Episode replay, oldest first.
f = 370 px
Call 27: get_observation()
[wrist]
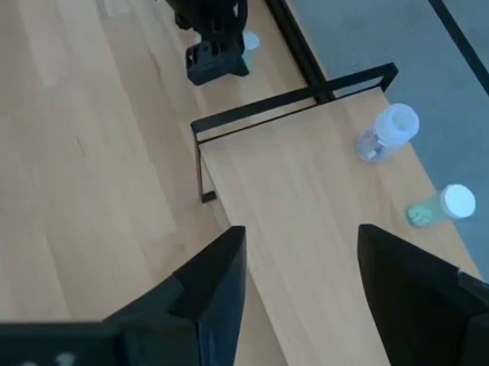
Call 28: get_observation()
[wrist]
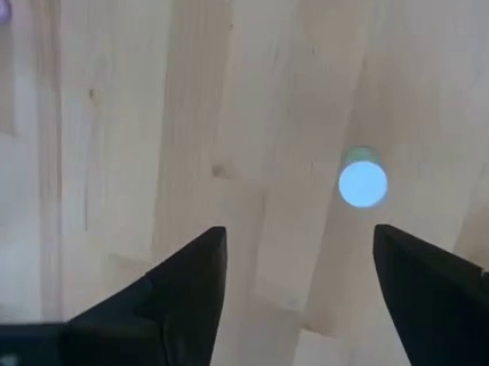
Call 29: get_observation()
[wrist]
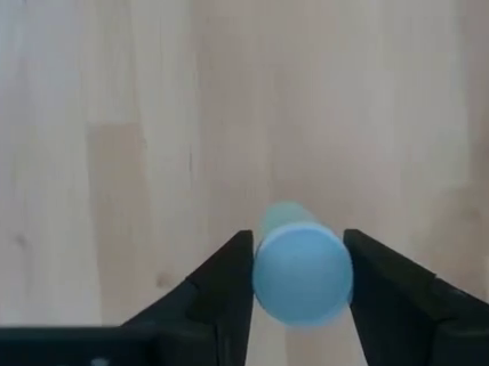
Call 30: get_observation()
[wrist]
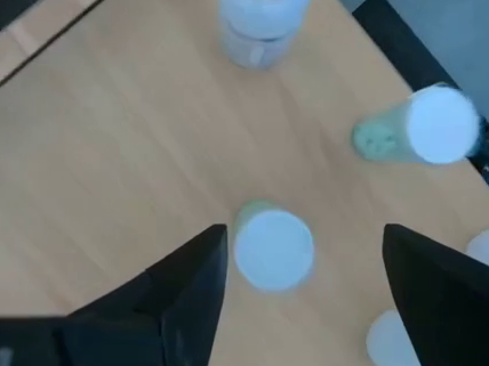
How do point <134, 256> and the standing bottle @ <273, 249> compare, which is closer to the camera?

Pretty sure it's the standing bottle @ <273, 249>.

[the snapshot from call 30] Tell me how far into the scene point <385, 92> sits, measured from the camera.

The camera is 17.9 centimetres from point <385, 92>.

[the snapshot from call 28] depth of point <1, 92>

33.5 centimetres.

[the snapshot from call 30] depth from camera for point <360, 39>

17.7 centimetres.

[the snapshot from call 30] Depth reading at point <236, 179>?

About 17.9 centimetres.

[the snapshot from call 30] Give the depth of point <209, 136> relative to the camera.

Around 17.8 centimetres.

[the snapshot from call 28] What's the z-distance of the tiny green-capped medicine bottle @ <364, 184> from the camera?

Depth: 19.8 centimetres.

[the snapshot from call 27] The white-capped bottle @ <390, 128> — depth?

I'd estimate 29.5 centimetres.

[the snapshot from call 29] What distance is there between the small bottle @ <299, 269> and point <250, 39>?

Somewhere around 22.3 centimetres.

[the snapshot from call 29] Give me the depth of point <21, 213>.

30.7 centimetres from the camera.

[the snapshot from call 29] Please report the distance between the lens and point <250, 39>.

Close to 27.3 centimetres.

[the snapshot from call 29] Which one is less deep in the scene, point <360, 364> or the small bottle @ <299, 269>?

The small bottle @ <299, 269> is nearer the lens.

